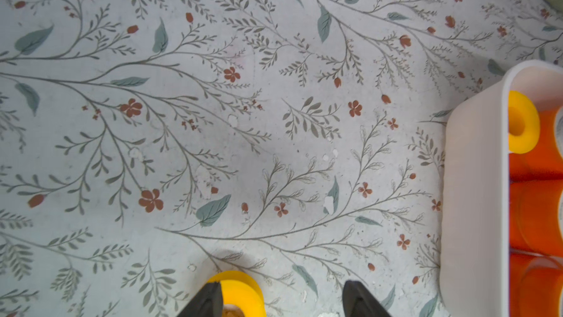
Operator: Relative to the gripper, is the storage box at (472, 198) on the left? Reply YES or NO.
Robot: NO
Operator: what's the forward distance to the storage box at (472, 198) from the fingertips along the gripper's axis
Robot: 9.0 centimeters
